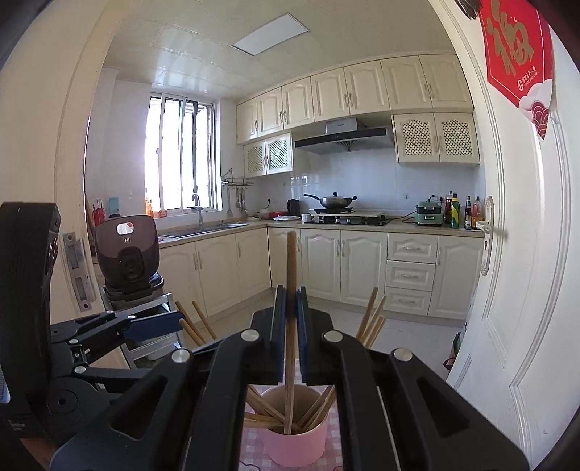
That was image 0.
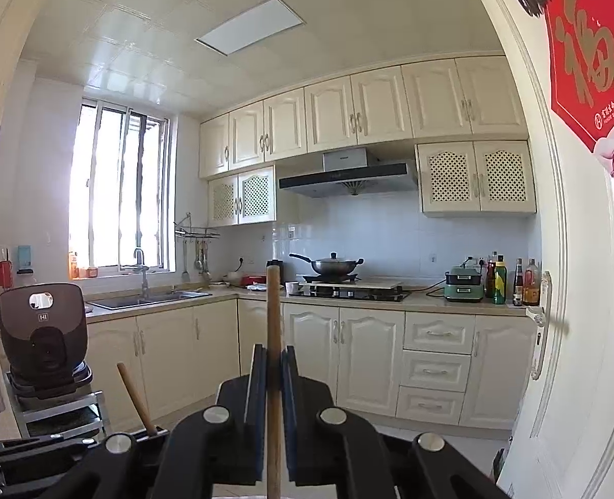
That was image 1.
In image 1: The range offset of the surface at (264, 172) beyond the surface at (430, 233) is 1.1 feet.
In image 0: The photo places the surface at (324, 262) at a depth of 6.5 feet.
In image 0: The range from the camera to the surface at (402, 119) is 5.1 feet.
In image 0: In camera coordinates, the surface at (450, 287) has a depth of 4.4 feet.
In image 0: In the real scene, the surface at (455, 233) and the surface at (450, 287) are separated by 1.4 feet, point to point.
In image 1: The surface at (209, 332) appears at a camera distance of 6.4 feet.
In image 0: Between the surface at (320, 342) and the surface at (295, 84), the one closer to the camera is the surface at (320, 342).
